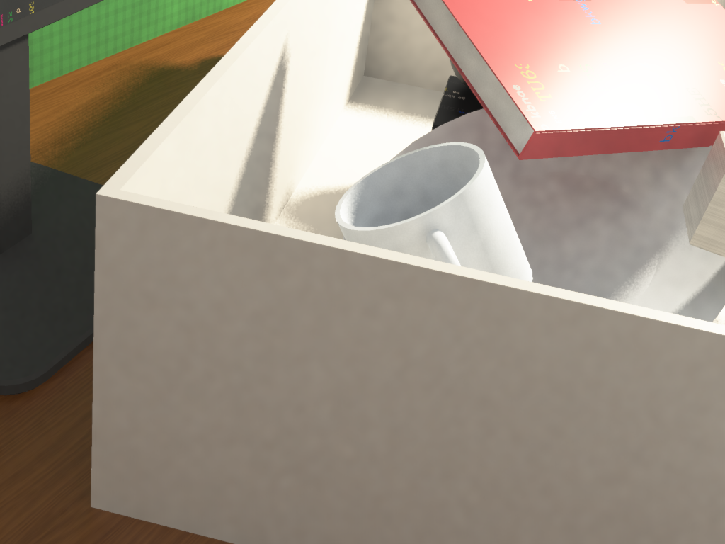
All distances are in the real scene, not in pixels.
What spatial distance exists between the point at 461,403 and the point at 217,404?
0.11 meters

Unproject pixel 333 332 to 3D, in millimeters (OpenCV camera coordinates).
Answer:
(-12, 25, 481)

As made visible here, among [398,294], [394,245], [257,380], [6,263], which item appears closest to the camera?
[398,294]

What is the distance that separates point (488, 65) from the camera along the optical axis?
0.68 metres

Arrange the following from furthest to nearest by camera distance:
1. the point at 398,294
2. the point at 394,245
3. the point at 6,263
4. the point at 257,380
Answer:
the point at 6,263 > the point at 394,245 > the point at 257,380 > the point at 398,294

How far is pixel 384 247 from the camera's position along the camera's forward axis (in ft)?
1.97

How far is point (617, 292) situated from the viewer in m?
0.71

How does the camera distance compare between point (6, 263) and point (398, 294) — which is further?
point (6, 263)

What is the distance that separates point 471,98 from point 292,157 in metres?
0.14

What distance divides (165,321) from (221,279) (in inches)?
1.41

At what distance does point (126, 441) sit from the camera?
1.755ft

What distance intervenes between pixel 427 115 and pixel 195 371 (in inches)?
21.41

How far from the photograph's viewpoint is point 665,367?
1.499 ft

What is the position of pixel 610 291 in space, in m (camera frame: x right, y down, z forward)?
(0.151, 0.012, 0.713)

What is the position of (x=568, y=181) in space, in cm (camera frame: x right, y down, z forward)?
(13.7, -6.0, 78.1)

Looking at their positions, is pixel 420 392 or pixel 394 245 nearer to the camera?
pixel 420 392

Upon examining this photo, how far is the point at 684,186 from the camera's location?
2.436 ft

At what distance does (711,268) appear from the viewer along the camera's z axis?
0.69 m

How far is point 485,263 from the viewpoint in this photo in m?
0.61

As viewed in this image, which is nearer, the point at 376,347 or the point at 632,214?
the point at 376,347

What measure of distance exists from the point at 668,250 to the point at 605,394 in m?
0.28

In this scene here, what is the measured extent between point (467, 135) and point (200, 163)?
0.27 m

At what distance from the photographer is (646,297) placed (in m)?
0.70
